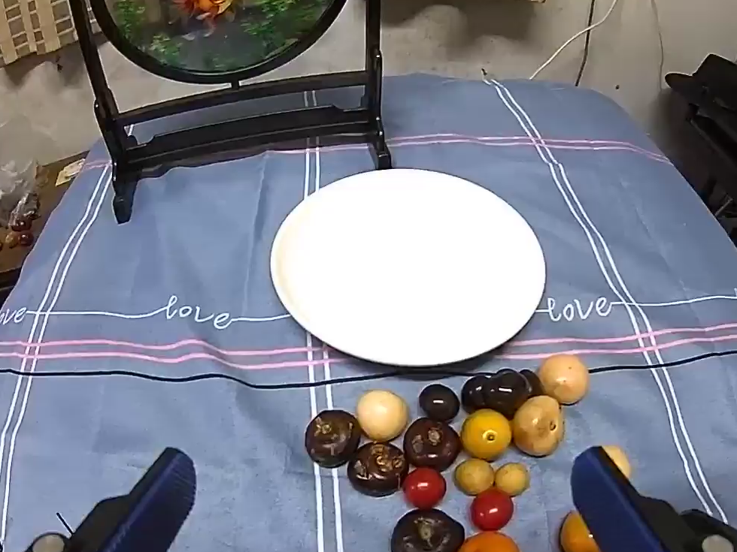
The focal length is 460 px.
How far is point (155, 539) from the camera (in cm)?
8.4
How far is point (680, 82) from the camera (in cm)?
101.8
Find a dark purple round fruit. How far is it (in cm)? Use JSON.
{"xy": [426, 538], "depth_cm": 28.2}
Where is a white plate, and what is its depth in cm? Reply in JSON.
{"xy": [396, 266], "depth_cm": 45.2}
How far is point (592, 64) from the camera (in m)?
1.110
